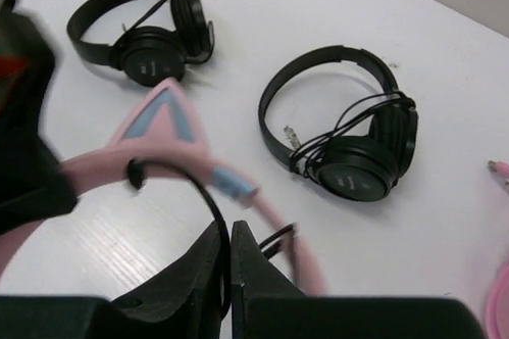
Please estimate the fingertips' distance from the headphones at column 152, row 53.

11.8 inches

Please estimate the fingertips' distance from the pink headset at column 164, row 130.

3.2 inches

